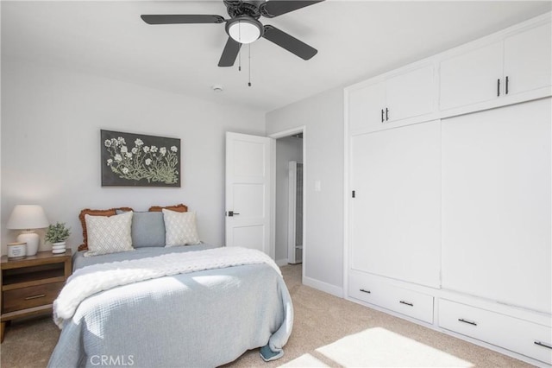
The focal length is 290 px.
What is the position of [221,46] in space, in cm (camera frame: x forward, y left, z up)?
(252, 48, 119)

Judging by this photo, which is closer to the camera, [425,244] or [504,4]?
[504,4]

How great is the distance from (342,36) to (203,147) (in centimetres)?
233

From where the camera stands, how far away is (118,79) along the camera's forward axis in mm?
3283

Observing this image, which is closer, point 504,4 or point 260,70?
point 504,4

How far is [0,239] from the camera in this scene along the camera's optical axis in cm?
268

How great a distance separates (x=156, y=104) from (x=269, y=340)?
116 inches

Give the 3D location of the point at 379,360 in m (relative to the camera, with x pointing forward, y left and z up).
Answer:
(2.05, -0.73, -1.25)

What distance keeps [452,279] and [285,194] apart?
2.84 metres

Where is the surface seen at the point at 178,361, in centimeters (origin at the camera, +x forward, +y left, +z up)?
(177, 59, -108)

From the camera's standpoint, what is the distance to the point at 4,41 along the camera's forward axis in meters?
2.46

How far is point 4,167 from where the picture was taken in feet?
8.91

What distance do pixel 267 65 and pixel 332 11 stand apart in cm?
98

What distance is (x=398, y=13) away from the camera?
6.79 feet

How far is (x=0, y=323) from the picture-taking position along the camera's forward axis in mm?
2260

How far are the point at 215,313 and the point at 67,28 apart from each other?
242 cm

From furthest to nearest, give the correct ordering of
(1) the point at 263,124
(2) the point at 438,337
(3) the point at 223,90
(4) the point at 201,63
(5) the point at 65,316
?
1. (1) the point at 263,124
2. (3) the point at 223,90
3. (4) the point at 201,63
4. (2) the point at 438,337
5. (5) the point at 65,316

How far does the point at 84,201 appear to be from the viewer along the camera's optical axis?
3.11 m

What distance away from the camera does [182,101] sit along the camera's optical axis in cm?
380

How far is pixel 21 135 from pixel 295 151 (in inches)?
142

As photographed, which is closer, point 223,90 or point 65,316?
point 65,316

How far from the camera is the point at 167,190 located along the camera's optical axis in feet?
12.0

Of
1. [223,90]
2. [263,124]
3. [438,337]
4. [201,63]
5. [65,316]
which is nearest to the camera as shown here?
[65,316]
